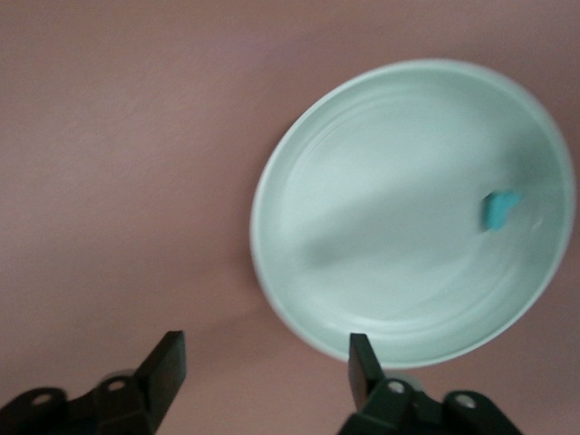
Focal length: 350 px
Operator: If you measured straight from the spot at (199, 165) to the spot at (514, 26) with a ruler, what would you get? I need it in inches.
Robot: That's roughly 8.3 in.
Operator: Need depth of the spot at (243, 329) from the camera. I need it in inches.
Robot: The depth is 10.4 in.
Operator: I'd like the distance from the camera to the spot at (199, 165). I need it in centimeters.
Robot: The camera is 23.0 cm from the spot at (199, 165).
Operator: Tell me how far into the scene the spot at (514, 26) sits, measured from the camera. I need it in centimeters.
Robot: I'd say 20.8 cm.
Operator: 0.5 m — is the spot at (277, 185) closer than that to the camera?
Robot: yes
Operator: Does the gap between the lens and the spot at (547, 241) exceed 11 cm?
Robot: yes
